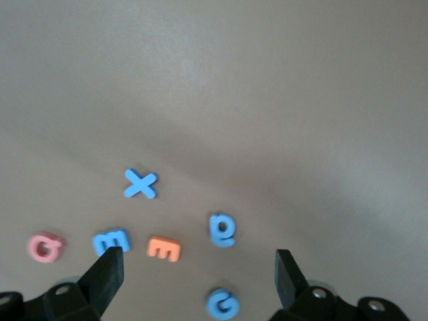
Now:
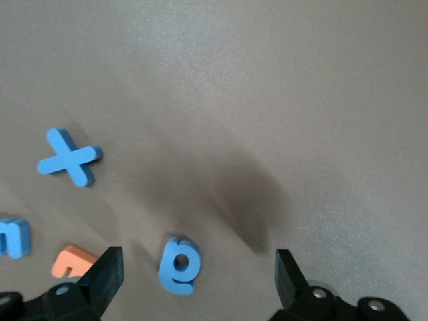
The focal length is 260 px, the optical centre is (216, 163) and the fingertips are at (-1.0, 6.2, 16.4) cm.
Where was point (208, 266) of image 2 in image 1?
[241, 224]
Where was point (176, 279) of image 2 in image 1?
[222, 237]
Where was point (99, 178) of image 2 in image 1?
[160, 190]
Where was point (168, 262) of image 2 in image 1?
[214, 229]
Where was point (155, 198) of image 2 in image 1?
[197, 194]
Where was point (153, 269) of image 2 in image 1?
[207, 236]
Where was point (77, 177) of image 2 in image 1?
[148, 193]
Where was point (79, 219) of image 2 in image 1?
[155, 218]
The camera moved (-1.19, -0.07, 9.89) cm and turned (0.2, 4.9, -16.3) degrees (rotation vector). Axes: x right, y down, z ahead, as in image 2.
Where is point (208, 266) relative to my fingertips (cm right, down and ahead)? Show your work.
Same point in image 1: (241, 224)
Lens distortion: small
Corrected for the turn = (241, 224) rotated by (-0.2, -4.9, 16.3) degrees = (201, 226)
Shift in y = 226 - 266 = -40 px
Pixels from centre = 226 - 163 = 63 px
Depth = (focal length × move down - pixels from centre × move ahead) / shift = (260 × (-0.07) - 63 × 9.89) / (-40) = (-18.2 - 623.07) / (-40) = -641.27 / (-40) = 16.0 cm
Right of the camera = (x - centre x) × depth / focal length = (208 - 216) × 16.0 / 260 = -0.5 cm
Down from the camera = (y - centre y) × depth / focal length = (266 - 163) × 16.0 / 260 = 6.3 cm
From the fingertips = (right, down, depth) - fingertips = (-0.5, 6.3, 16.0) - (-1.0, 6.2, 16.4) = (0.5, 0.1, -0.4) cm
Between the fingers? yes
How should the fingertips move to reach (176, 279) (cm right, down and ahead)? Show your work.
Same point in image 1: (222, 237)
Lens distortion: small
Corrected for the turn = (222, 237) rotated by (-0.2, -4.9, 16.3) degrees = (179, 234)
Shift in y = 234 - 279 = -45 px
Pixels from centre = 234 - 163 = 71 px
Depth = (focal length × move down - pixels from centre × move ahead) / shift = (260 × (-0.07) - 71 × 9.89) / (-45) = (-18.2 - 702.19) / (-45) = -720.39 / (-45) = 16.0 cm
Right of the camera = (x - centre x) × depth / focal length = (176 - 216) × 16.0 / 260 = -2.5 cm
Down from the camera = (y - centre y) × depth / focal length = (279 - 163) × 16.0 / 260 = 7.1 cm
From the fingertips = (right, down, depth) - fingertips = (-2.5, 7.1, 16.0) - (-1.0, 6.2, 16.4) = (-1.5, 0.9, -0.4) cm
Between the fingers? yes
